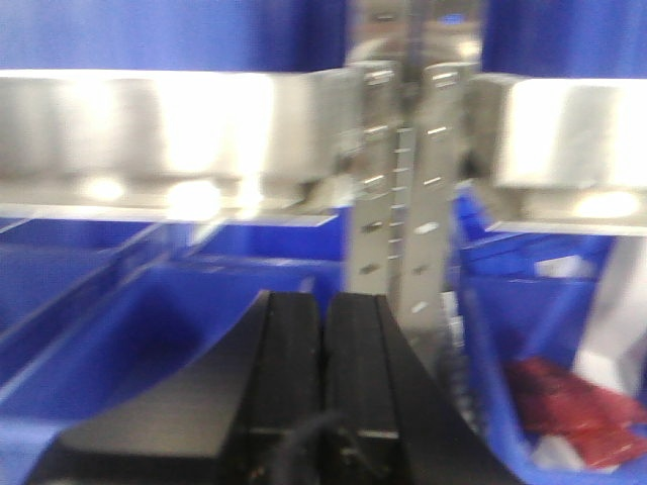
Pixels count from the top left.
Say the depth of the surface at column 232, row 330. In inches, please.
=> around 3.8 in
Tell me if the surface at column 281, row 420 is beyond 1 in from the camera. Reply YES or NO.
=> YES
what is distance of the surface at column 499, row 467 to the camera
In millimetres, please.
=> around 64 mm
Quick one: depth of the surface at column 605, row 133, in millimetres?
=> around 307 mm
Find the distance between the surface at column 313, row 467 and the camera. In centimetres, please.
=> around 7.4 cm
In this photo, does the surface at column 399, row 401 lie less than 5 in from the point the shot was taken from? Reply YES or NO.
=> YES
